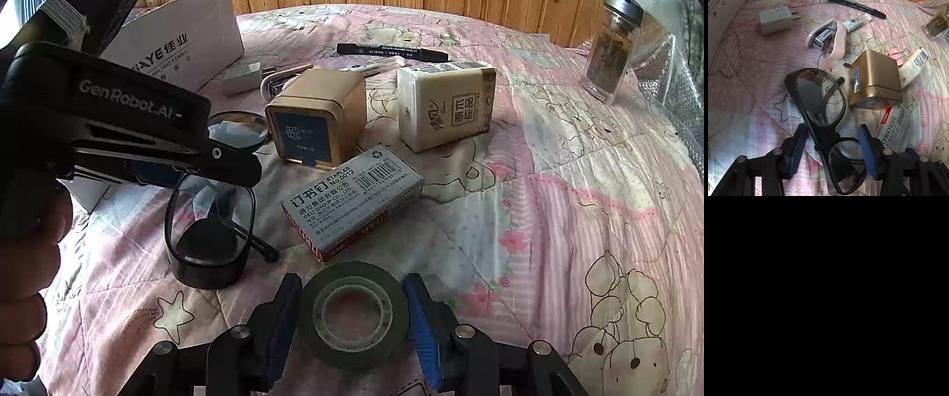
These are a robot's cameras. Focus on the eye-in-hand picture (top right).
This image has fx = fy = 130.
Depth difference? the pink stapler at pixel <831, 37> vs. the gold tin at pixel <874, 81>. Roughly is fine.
The gap is 3cm.
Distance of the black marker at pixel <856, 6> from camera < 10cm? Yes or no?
No
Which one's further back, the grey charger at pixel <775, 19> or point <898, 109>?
Point <898, 109>, I'd say.
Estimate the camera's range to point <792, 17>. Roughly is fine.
The depth is 13cm.
